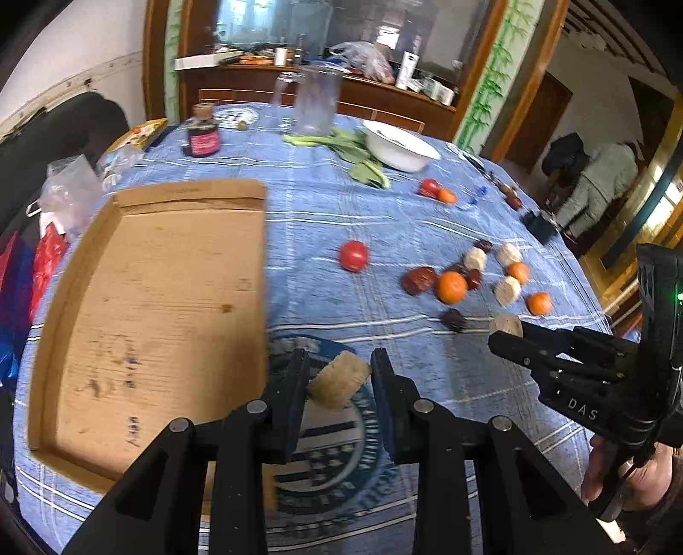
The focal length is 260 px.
Operator: Say someone nudges the cardboard tray located at (155,326) straight toward the middle of the picture. Would it slide left or right?
A. right
B. left
Robot: A
Operator: If the cardboard tray located at (155,326) were pushed directly toward the centre of the photo, which way would it move in the image, left or right?
A. right
B. left
Robot: A
